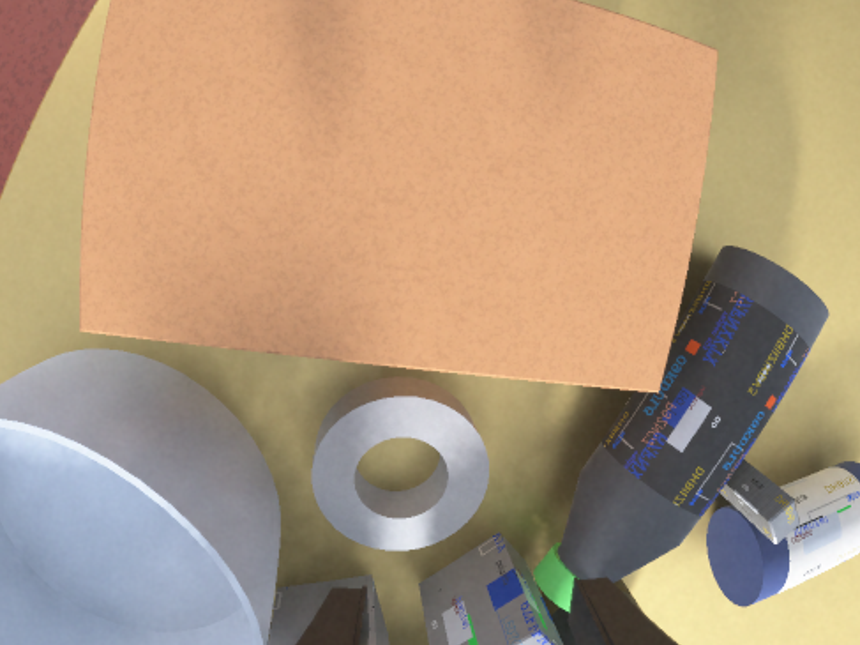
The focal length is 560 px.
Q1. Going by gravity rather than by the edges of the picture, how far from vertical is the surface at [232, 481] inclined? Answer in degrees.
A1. Around 1 degree.

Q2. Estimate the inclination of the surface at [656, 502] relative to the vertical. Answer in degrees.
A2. Around 63 degrees.

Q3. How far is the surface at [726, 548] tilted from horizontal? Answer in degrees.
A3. Around 90 degrees.

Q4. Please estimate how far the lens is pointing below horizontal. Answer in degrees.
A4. Around 74 degrees.

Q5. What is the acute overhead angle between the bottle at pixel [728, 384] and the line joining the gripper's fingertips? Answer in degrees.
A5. Around 59 degrees.

